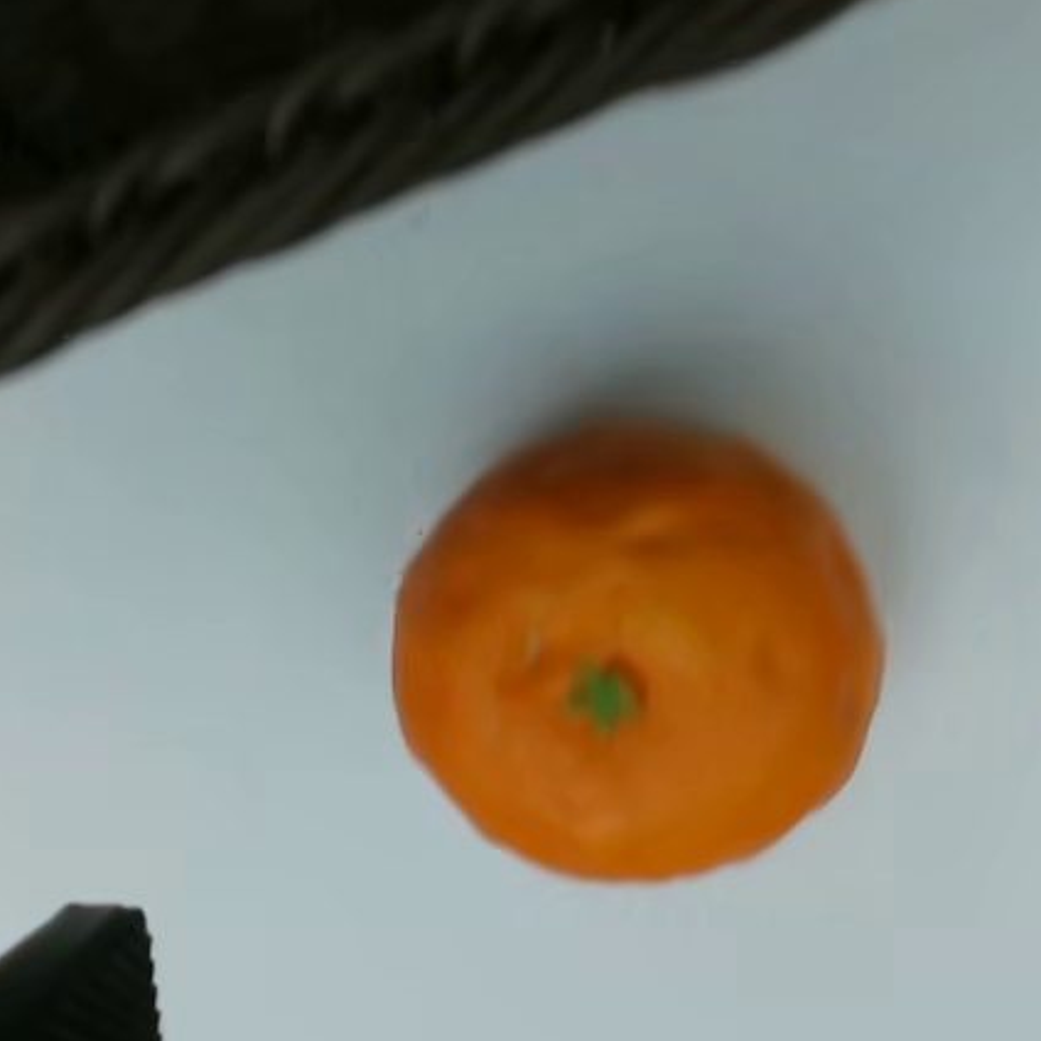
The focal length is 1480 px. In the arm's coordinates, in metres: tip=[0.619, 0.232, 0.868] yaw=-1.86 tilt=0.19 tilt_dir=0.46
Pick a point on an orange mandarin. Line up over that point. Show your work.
Orange mandarin: pixel (634, 649)
Going straight down, the gripper lands at: (690, 652)
Offset right in the picture ≈ -0.007 m
Offset up in the picture ≈ 0.000 m
Picture right, in the arm's axes = (cos(yaw), sin(yaw)) = (cos(-1.86), sin(-1.86)) = (-0.285, -0.958)
Picture up, in the arm's axes = (-sin(yaw), cos(yaw)) = (0.958, -0.285)
Move = offset right · picture right + offset up · picture up = -0.007 · (-0.285, -0.958) + 0.000 · (0.958, -0.285) = (0.002, 0.007) m
New position = tip + move = (0.619, 0.232) + (0.002, 0.007) = (0.621, 0.239) m
Length of the move = √(0.002² + 0.007²) = 0.007 m
Lined up before moving (within 0.02 m)? 0.007 < 0.02, so yes
